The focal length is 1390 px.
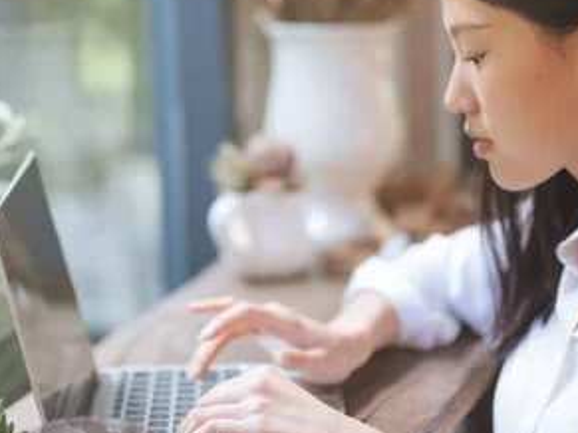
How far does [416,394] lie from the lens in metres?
1.57

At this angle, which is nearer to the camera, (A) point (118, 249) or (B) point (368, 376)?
(B) point (368, 376)

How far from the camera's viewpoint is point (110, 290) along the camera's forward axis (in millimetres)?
2372

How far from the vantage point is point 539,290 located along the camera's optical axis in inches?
64.0

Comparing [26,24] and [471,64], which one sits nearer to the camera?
[471,64]

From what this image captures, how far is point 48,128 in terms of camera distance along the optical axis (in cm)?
210

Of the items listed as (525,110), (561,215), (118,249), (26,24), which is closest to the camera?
(525,110)

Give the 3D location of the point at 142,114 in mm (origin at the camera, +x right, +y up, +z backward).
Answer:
(-261, 181, -2452)

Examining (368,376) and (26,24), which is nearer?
(368,376)

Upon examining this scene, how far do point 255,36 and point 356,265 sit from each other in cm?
61

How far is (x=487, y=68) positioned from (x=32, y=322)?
50 cm

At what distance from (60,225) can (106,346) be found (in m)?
0.40

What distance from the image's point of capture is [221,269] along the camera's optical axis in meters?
2.23

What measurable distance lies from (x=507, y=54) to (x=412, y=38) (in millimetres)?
1655

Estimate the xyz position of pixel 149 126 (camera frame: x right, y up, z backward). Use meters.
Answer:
(-0.25, 0.16, -2.48)

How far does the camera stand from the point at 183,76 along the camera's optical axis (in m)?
2.46

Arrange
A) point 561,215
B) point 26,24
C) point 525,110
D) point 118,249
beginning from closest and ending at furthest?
1. point 525,110
2. point 561,215
3. point 26,24
4. point 118,249

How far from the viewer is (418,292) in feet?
5.71

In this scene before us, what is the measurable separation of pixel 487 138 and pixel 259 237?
74 centimetres

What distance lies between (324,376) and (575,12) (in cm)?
51

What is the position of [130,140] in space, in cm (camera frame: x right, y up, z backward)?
(-28, 13, -243)

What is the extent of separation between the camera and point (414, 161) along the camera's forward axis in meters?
2.95

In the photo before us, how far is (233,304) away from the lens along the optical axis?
1585 mm
